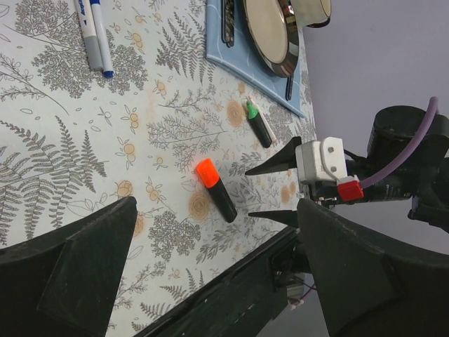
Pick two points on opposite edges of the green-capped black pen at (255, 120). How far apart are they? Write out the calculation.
Physical size ≈ 9.6 cm
Opposite edges: (246, 102), (269, 147)
Size in the image = sqrt((269 - 246)^2 + (147 - 102)^2) = 51 px
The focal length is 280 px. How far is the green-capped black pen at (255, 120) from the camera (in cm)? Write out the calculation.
Distance from the camera = focal length * physical size / size in the image = 280 * 9.6 / 51 = 52.7 cm
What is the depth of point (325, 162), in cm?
26.4
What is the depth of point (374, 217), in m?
0.742
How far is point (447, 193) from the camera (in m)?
0.298
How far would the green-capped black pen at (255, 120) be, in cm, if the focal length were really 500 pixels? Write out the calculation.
Distance from the camera = focal length * physical size / size in the image = 500 * 9.6 / 51 = 94.1 cm
